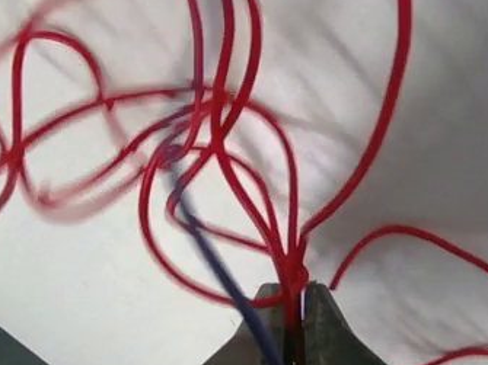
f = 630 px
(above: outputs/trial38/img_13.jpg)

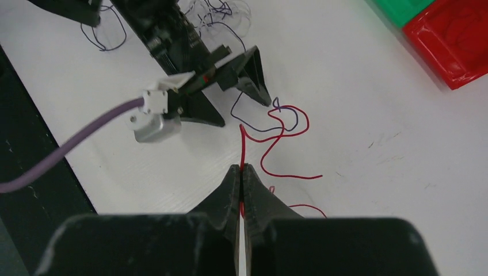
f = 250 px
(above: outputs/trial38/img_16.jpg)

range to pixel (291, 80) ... 39.9 centimeters.
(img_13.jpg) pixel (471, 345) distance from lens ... 14.8 centimeters.
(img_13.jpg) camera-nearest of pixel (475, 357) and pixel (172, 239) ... Pixel (475, 357).
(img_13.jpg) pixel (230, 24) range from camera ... 12.5 centimeters.
